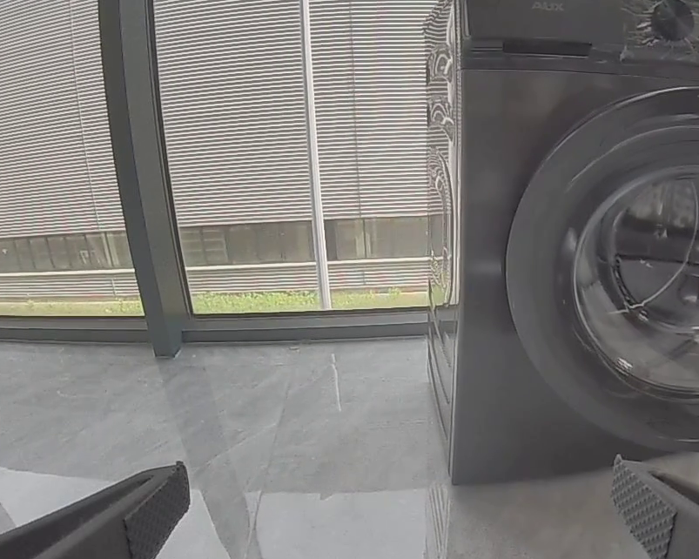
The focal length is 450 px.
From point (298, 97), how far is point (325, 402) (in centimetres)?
78.2

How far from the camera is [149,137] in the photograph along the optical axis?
1.13m

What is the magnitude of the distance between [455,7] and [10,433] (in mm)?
1302

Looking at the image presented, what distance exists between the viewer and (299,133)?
3.888 feet

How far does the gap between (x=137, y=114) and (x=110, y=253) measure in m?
0.48

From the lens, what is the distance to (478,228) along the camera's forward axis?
0.58 m

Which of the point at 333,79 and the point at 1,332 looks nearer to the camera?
the point at 333,79

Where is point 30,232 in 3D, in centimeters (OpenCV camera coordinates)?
(-105.0, -13.8, 131.9)

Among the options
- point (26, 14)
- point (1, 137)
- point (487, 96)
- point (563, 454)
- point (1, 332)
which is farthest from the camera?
point (1, 332)

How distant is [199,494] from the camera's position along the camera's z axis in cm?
81.3

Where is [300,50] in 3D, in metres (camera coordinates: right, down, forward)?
(-0.135, -0.598, 1.098)

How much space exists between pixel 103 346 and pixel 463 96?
1.32m

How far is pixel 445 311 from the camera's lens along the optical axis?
2.509 feet

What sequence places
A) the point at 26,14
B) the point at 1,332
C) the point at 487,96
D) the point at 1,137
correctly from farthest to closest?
1. the point at 1,332
2. the point at 1,137
3. the point at 26,14
4. the point at 487,96

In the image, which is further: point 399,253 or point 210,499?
point 399,253

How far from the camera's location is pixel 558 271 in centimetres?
55.8

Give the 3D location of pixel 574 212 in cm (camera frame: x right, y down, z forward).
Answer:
(29.4, -8.6, 54.3)

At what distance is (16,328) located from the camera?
1395 millimetres

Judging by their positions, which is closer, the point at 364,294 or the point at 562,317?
the point at 562,317

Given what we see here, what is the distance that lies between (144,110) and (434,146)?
798 mm

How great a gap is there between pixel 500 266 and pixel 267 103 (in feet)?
2.75

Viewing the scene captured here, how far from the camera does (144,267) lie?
1.18m

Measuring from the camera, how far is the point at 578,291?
56.7 centimetres
